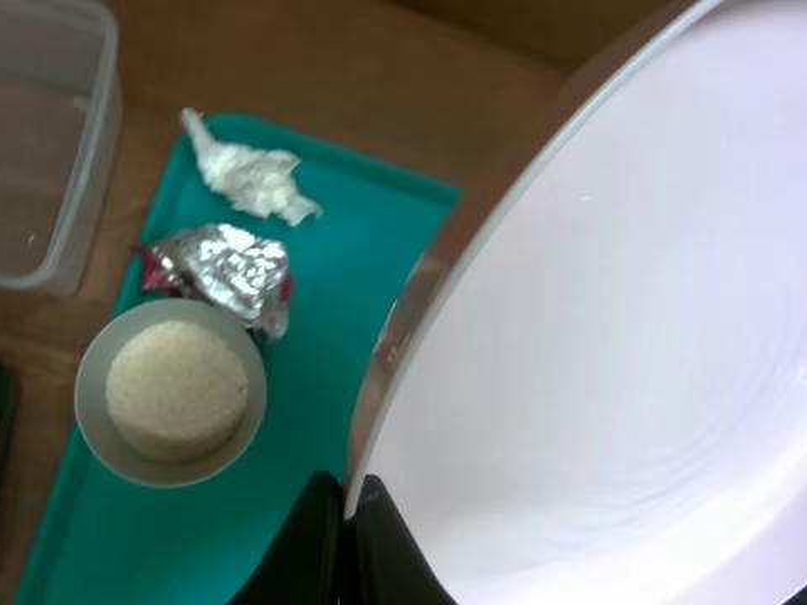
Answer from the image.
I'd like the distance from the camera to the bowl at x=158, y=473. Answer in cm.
Roughly 36.0 centimeters
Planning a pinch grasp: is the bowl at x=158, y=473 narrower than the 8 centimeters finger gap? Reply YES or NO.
NO
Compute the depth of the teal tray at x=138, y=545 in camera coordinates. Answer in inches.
Roughly 14.7 inches
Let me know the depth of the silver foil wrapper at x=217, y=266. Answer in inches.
Roughly 15.2 inches
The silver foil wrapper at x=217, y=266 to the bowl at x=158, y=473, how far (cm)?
Roughly 14.5 centimeters
